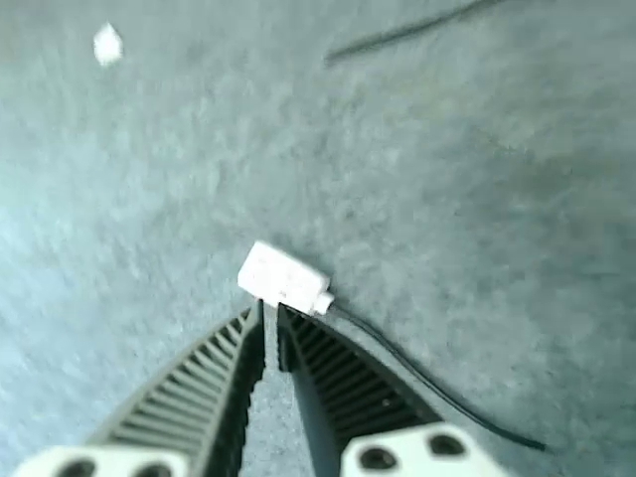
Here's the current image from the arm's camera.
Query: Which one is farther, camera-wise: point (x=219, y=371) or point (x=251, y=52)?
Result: Point (x=251, y=52).
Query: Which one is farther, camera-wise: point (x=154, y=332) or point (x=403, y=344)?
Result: Point (x=154, y=332).
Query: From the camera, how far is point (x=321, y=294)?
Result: 24.2cm.
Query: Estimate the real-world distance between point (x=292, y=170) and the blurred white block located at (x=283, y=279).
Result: 6.0cm.
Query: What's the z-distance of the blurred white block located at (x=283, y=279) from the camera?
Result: 24.7cm.
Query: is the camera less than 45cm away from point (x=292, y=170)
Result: Yes.
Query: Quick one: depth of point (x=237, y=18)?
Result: 26.0cm.
